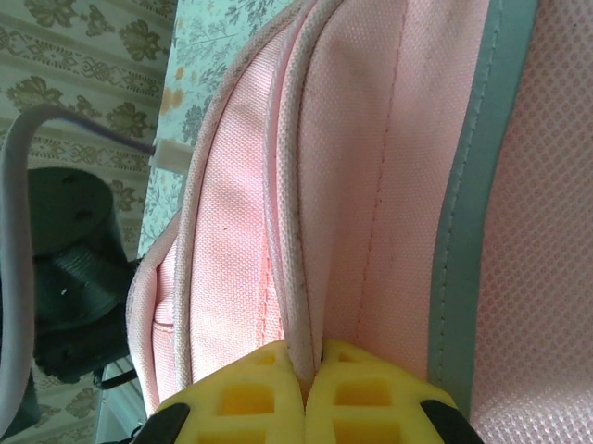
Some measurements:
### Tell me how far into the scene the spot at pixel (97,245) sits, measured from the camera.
15.9 centimetres

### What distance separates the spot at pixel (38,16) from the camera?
52.1 centimetres

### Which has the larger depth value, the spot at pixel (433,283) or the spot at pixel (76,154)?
The spot at pixel (76,154)

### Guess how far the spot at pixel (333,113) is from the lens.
8.8 centimetres

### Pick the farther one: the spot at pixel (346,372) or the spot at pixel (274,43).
The spot at pixel (274,43)

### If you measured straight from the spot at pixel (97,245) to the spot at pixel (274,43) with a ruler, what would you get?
11.9 centimetres

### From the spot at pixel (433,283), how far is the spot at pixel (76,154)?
66.5 centimetres

